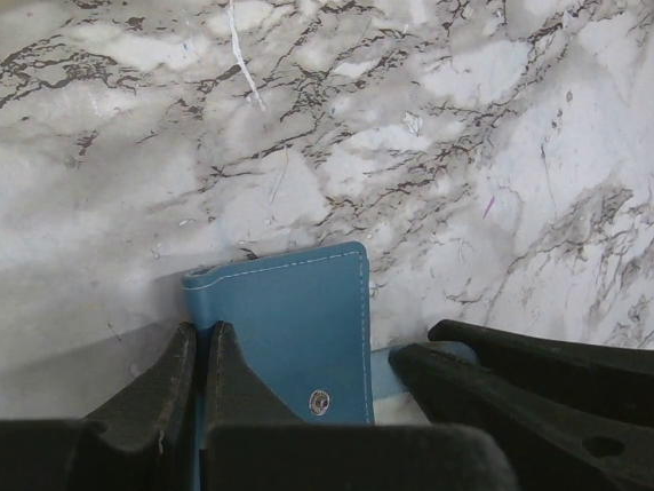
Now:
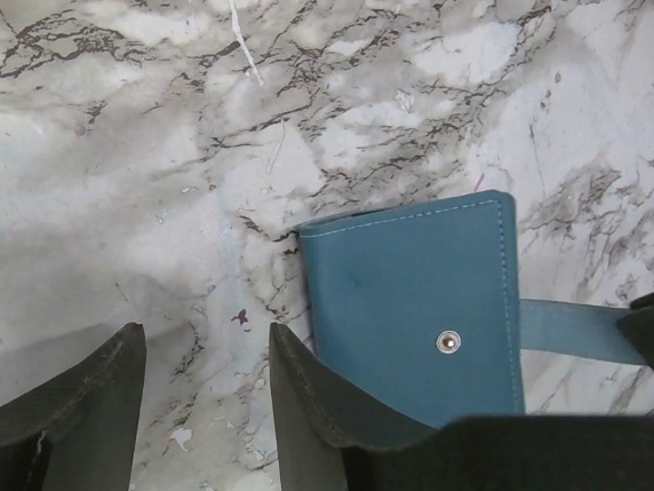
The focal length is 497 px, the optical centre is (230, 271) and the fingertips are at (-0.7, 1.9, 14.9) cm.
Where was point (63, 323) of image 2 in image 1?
[50, 366]
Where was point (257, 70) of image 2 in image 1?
[259, 95]
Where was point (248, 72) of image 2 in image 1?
[249, 97]
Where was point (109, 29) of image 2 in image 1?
[101, 54]
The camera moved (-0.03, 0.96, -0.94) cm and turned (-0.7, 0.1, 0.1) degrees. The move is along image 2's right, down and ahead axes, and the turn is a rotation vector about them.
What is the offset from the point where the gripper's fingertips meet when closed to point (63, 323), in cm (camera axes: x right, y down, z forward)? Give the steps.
Same point in image 1: (50, 366)
Lens distortion: small
Without the rotation = (50, 366) rotated by (0.7, -0.1, -0.1) degrees = (50, 360)
Shift in y = 360 − 323 = 37 px
Pixels from centre = 360 − 271 = 89 px
Depth = (focal length × move down − pixels from centre × move ahead) / shift = (497 × 0.96 − 89 × (-0.94)) / 37 = (477.12 − (-83.66)) / 37 = 560.78 / 37 = 15.2 cm
Right of the camera = (x − centre x) × depth / focal length = (63 − 230) × 15.2 / 497 = -5.1 cm
Down from the camera = (y − centre y) × depth / focal length = (323 − 271) × 15.2 / 497 = 1.6 cm
Offset = (right, down, depth) − fingertips = (-5.1, 1.6, 15.2) − (-0.7, 1.9, 14.9) = (-4.4, -0.3, 0.3) cm
Is that point where the fingertips would close? maybe
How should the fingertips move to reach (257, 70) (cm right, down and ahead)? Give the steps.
Same point in image 1: (259, 95)
Lens distortion: small
Without the rotation = (259, 95) rotated by (0.7, -0.1, -0.1) degrees = (258, 88)
Shift in y = 88 − 70 = 18 px
Pixels from centre = 88 − 271 = -183 px
Depth = (focal length × move down − pixels from centre × move ahead) / shift = (497 × 0.96 − (-183) × (-0.94)) / 18 = (477.12 − 172.02) / 18 = 305.1 / 18 = 17.0 cm
Right of the camera = (x − centre x) × depth / focal length = (257 − 230) × 17.0 / 497 = 0.9 cm
Down from the camera = (y − centre y) × depth / focal length = (70 − 271) × 17.0 / 497 = -6.9 cm
Offset = (right, down, depth) − fingertips = (0.9, -6.9, 17.0) − (-0.7, 1.9, 14.9) = (1.6, -8.8, 2.1) cm
Is that point where the fingertips would close? no
